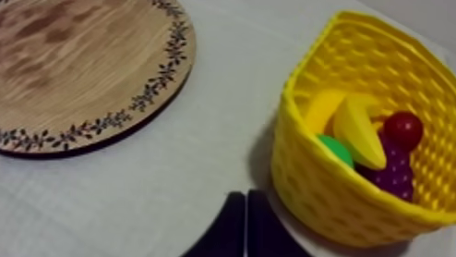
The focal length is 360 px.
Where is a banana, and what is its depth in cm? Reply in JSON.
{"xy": [357, 134], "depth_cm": 29.9}
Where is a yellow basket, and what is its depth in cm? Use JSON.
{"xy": [328, 192], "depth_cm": 23.6}
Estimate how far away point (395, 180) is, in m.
0.297
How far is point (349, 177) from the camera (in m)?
0.214
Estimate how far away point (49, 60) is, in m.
0.325
